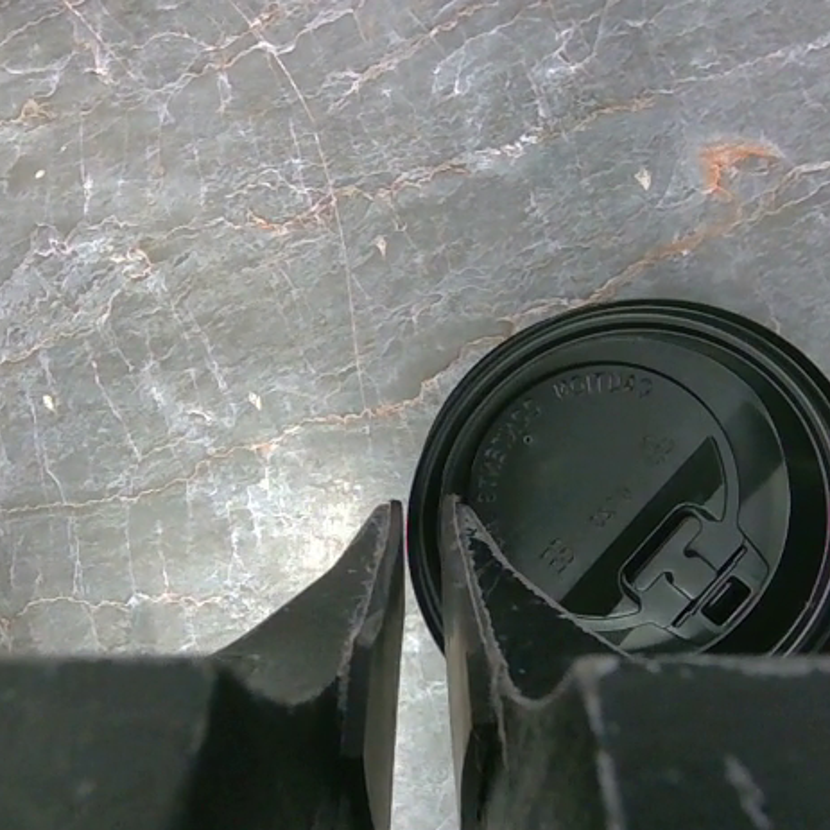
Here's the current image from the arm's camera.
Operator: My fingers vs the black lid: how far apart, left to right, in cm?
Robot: right 4.6 centimetres
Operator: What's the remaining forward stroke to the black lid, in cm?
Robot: 1.7 centimetres
